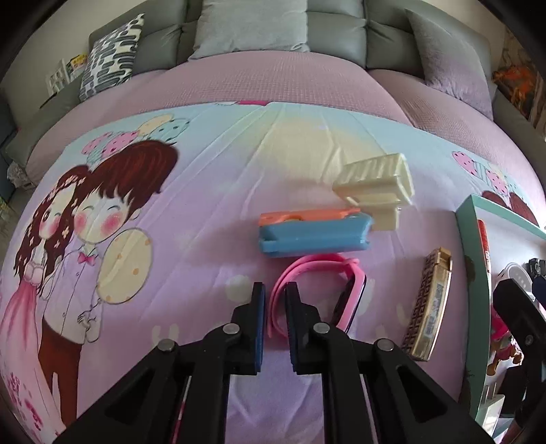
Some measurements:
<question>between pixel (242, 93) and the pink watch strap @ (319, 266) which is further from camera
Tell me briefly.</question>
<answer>Pixel (242, 93).</answer>
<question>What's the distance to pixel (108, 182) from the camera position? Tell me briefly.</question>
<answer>Roughly 18 centimetres.</answer>
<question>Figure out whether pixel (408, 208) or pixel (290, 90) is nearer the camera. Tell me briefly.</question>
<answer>Pixel (408, 208).</answer>
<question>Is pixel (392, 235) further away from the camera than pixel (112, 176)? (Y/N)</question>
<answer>N</answer>
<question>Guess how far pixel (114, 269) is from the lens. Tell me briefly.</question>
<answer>I'd say 13 centimetres.</answer>
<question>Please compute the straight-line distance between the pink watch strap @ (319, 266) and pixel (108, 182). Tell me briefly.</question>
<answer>That's roughly 23 centimetres.</answer>
